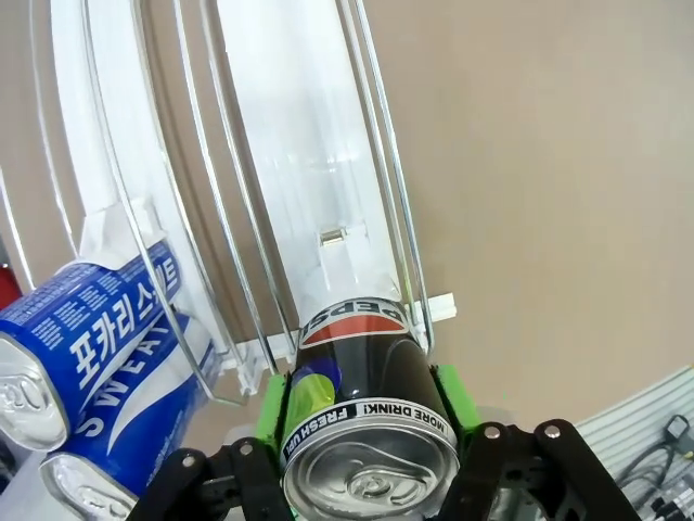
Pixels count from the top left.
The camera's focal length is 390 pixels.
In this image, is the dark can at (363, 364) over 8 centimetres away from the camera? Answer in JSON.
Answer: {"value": true}
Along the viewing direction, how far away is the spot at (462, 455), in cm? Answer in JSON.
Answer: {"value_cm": 9.7}
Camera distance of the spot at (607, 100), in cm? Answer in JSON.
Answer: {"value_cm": 21.3}
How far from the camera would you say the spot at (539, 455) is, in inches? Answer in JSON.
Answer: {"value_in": 3.5}
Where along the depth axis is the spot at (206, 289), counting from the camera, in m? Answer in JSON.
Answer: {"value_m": 0.230}
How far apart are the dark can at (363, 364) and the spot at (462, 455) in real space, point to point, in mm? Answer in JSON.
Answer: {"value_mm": 42}
